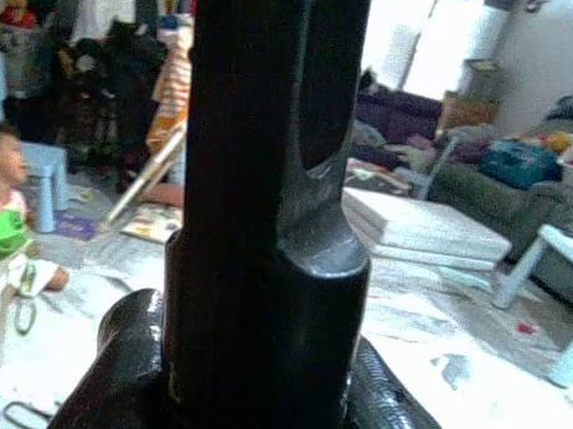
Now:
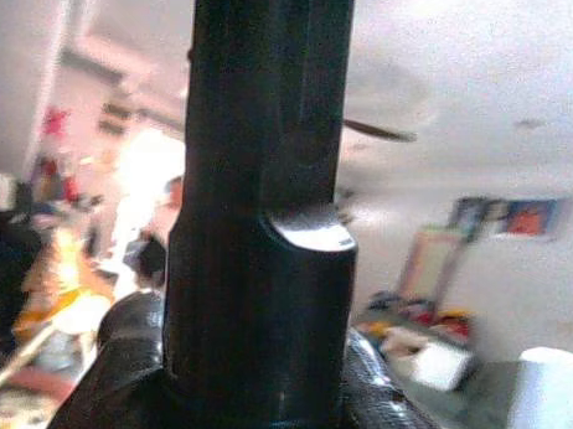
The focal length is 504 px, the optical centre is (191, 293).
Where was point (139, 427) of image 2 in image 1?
on the gripper
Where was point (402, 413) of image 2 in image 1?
on the gripper
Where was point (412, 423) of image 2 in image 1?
on the gripper
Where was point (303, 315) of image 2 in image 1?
on the gripper
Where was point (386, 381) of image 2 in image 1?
on the gripper
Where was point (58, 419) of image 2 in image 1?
on the gripper
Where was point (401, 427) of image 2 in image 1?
on the gripper
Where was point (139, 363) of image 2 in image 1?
on the gripper
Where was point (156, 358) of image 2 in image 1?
on the gripper
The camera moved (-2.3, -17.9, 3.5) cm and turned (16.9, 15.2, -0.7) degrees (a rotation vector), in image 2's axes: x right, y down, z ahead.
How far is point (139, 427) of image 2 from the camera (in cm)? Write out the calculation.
In image 1: it moves with the camera, so can't triangulate
Estimated depth ≈ 6.2 cm
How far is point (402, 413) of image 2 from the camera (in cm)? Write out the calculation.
In image 1: it moves with the camera, so can't triangulate
Estimated depth ≈ 6.3 cm
